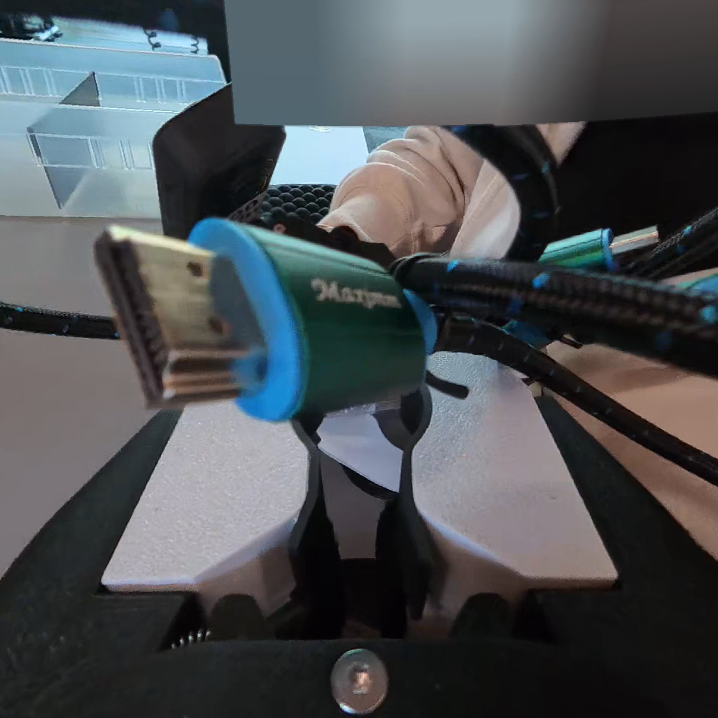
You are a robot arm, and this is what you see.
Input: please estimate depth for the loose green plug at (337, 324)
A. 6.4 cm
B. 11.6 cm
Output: A
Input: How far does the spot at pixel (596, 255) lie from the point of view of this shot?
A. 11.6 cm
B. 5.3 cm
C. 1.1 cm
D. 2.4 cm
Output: A
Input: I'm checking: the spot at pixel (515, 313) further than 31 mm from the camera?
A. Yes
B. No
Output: A
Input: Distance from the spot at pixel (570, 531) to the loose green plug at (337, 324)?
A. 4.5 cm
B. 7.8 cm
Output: A
